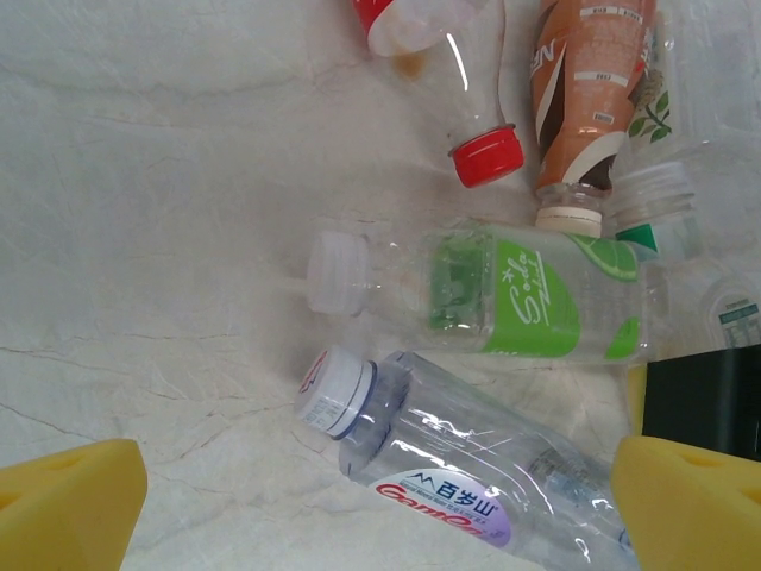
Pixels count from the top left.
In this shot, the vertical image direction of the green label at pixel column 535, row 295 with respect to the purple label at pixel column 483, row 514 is up.
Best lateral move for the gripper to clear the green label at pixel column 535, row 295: left.
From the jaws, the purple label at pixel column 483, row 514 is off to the right as seen in the photo.
